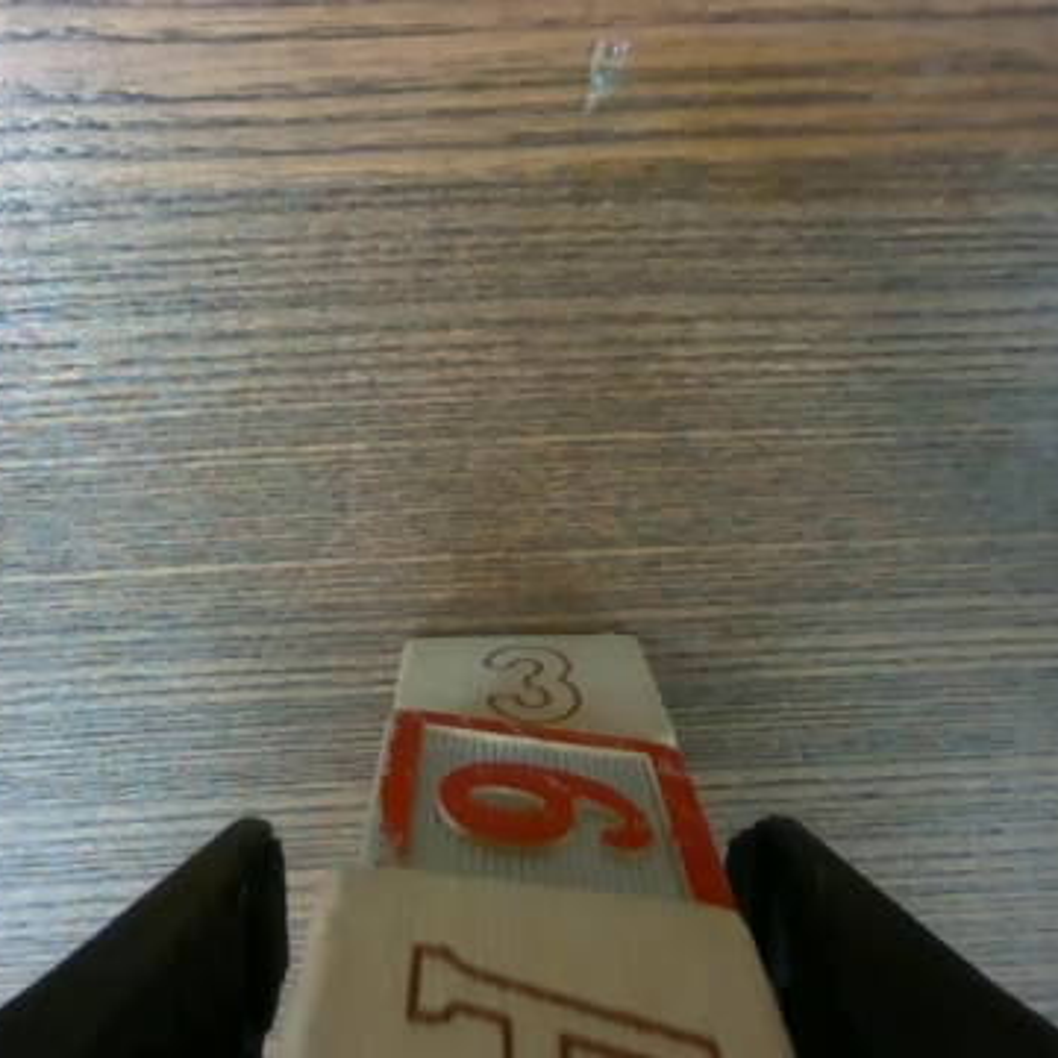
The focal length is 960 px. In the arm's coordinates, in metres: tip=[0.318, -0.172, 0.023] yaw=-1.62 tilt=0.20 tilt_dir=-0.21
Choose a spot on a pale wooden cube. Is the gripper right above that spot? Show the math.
Pale wooden cube: pixel (471, 968)
Going straight down, the gripper lands at: (507, 714)
Gap right in the picture ≈ -0.004 m
Gap up in the picture ≈ 0.015 m, after correcting for the viewing angle (in raw pixels, the point is below the landing spot)
Picture right, in the arm's axes = (cos(yaw), sin(yaw)) = (cos(-1.62), sin(-1.62)) = (-0.049, -0.999)
Picture up, in the arm's axes = (-sin(yaw), cos(yaw)) = (0.999, -0.049)
Move = gap right × picture right + gap up × picture up = -0.004 × (-0.049, -0.999) + 0.015 × (0.999, -0.049) = (0.015, 0.003) m
Target = tip + move = (0.318, -0.172) + (0.015, 0.003) = (0.333, -0.169) m
Distance to move = √(0.015² + 0.003²) = 0.015 m
Lined up (within 0.02 m)? 0.015 < 0.02, so yes
